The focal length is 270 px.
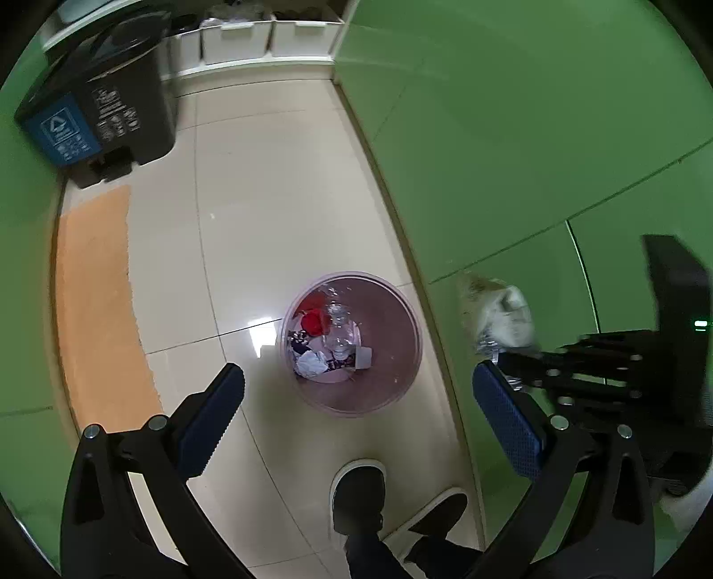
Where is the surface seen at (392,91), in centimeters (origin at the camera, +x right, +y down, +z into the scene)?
(8.3, -44.6, 50.0)

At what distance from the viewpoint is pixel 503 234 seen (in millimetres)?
374

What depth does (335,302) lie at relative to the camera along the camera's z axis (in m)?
0.52

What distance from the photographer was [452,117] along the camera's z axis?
1.268 feet

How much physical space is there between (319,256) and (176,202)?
380 mm

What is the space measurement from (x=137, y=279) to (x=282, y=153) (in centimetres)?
47.6

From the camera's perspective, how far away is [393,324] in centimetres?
46.6

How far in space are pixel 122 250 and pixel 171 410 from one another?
0.38 meters

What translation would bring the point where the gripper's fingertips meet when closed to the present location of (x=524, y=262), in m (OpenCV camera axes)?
(0.249, -0.074, 0.217)

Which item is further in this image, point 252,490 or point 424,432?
point 424,432

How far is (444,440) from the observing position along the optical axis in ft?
1.96

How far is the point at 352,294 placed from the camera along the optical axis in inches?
18.61

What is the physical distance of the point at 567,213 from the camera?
0.860 ft

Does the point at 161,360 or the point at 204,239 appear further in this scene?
the point at 204,239

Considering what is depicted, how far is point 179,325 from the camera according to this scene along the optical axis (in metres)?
0.48

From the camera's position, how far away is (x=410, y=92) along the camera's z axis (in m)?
0.45

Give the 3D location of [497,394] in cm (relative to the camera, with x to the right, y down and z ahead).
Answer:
(5.1, 3.8, 8.4)

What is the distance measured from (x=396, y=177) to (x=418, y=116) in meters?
0.17

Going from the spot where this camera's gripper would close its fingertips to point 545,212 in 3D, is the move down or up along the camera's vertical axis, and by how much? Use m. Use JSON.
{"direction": "up", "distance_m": 0.137}

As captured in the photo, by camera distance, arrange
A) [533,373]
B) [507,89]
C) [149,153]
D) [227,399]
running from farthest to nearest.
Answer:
[149,153] > [507,89] > [533,373] > [227,399]

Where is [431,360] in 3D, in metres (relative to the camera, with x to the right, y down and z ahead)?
(0.185, 0.174, 0.635)

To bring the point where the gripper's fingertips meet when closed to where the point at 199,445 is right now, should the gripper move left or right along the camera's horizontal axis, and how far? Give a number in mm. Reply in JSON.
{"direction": "left", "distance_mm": 50}

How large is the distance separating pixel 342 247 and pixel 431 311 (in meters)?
0.27

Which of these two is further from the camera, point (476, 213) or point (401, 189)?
point (401, 189)

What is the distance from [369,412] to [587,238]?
38.0cm

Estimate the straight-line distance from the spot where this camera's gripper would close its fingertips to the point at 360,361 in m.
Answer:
0.41

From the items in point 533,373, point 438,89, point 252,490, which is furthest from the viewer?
point 252,490
